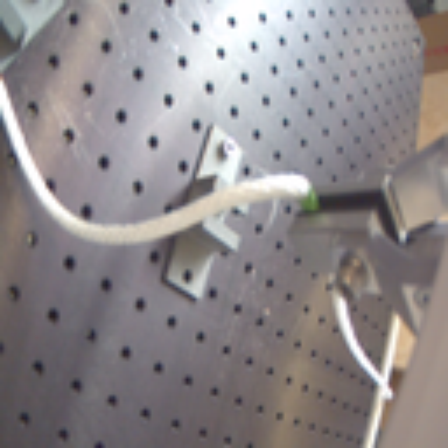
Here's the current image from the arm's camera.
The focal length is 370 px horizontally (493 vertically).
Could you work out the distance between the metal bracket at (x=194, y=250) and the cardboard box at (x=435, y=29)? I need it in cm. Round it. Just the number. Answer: 125
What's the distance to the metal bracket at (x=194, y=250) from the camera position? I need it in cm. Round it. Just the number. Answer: 24
